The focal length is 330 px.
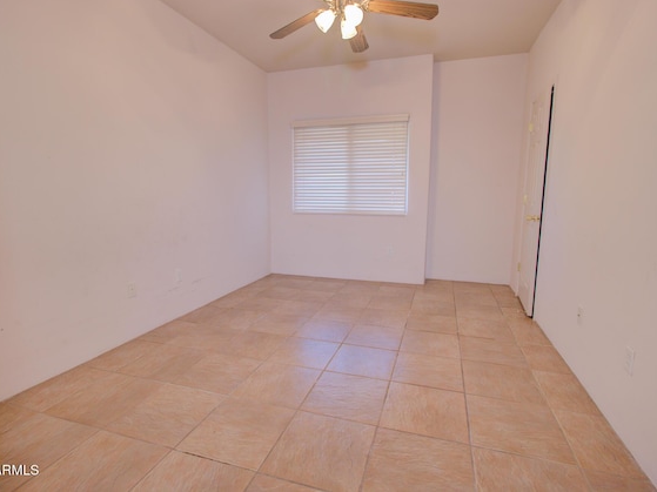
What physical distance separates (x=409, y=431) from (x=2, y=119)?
2.74m

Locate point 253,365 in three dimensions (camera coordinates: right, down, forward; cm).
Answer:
(-52, 83, 228)

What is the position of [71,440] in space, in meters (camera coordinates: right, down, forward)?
(-1.23, 0.94, 1.60)

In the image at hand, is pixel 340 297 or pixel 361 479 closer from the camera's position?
pixel 361 479

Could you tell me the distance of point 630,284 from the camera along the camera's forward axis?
1.56 meters

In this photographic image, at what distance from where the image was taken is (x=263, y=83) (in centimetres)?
445

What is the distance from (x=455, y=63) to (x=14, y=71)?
4170 millimetres

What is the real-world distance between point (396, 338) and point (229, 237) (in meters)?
2.26

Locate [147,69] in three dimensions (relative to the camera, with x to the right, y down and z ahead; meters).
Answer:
(-1.47, -1.43, 2.69)

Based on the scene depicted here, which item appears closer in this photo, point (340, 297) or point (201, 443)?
point (201, 443)

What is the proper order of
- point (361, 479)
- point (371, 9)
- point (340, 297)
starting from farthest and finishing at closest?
point (340, 297), point (371, 9), point (361, 479)

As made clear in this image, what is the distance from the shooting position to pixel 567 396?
1918mm

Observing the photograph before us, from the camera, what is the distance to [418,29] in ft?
10.5

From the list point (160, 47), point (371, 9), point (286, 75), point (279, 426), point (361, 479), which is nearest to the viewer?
point (361, 479)

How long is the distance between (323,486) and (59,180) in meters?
2.33

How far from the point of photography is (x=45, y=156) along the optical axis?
2032 mm

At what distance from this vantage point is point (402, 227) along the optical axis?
4.25 meters

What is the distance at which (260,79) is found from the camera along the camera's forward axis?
4.36 meters

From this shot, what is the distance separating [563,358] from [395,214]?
2.42 meters

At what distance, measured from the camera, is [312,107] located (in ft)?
14.4

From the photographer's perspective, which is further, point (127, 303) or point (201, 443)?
point (127, 303)

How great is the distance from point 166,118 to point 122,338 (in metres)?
1.89

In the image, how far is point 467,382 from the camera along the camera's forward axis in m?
2.07
